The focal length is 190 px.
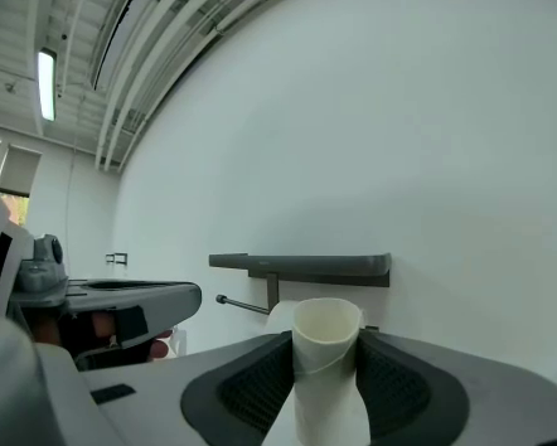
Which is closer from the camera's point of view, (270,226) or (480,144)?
(480,144)

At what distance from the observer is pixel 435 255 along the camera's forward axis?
20.2 cm

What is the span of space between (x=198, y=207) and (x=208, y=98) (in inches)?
26.65

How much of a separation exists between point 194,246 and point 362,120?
0.594 m

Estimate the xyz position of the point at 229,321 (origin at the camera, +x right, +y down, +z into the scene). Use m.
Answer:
(-0.124, 0.234, 0.431)

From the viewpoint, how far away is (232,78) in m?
0.817

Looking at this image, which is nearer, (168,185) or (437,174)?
(437,174)

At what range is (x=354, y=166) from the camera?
1.028 ft

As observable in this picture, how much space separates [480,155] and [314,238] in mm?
307

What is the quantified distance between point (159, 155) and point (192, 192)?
0.929 metres

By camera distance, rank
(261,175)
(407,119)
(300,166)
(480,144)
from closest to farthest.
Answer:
(480,144)
(407,119)
(300,166)
(261,175)

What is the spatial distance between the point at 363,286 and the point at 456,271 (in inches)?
5.42

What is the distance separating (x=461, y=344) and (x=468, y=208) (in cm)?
19.3

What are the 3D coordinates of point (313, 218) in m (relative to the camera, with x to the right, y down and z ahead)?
(0.063, -0.008, 0.348)

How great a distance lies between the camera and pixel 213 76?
1.041 m

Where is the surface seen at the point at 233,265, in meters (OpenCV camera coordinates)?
(-0.074, 0.068, 0.310)

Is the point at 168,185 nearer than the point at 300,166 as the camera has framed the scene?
No

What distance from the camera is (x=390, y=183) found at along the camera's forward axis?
26.6 cm

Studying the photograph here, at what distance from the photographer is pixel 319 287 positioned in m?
0.306

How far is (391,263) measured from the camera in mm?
241

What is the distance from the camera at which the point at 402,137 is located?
26.4 centimetres

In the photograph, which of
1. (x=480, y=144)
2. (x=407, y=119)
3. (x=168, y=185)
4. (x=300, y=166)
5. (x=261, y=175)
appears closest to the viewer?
(x=480, y=144)

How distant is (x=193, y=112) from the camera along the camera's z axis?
3.433 ft
